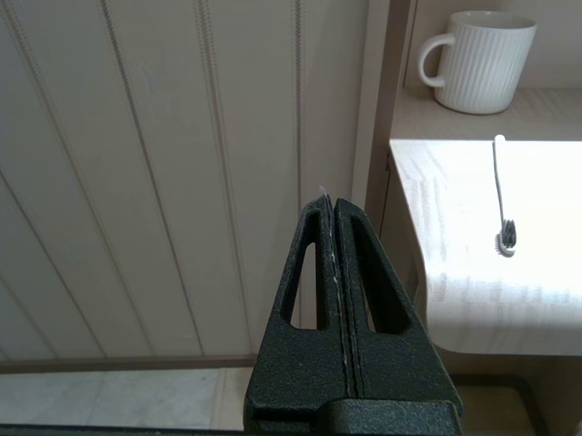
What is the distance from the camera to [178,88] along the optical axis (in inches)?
17.36

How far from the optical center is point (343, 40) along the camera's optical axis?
15.59 inches

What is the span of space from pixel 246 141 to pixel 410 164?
207 millimetres

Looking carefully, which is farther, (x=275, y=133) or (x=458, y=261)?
(x=275, y=133)

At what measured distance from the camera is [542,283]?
287mm

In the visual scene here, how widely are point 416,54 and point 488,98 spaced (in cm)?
10.4

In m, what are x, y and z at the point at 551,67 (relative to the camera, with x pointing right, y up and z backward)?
(0.360, 0.208, -0.534)

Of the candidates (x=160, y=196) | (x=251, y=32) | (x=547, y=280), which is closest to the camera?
(x=547, y=280)

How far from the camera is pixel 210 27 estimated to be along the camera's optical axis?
40.0 cm

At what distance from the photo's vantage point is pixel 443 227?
0.300m

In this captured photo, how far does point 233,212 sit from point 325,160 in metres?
0.158

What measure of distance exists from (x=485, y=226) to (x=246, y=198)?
1.065ft

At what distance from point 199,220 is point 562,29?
1.825 ft

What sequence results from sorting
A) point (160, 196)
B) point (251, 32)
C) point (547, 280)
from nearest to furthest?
1. point (547, 280)
2. point (251, 32)
3. point (160, 196)

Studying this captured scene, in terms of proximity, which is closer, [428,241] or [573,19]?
[428,241]

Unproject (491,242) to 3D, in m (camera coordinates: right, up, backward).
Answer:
(0.152, -0.019, -0.295)

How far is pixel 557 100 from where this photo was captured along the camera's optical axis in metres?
0.491

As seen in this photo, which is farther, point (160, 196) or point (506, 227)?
point (160, 196)

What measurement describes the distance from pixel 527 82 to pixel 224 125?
0.424 m

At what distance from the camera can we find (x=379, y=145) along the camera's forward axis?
41.4 cm

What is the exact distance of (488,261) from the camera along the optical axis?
0.291m

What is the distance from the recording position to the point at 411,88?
499 millimetres

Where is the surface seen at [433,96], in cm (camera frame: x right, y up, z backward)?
(17.4, 14.9, -47.9)
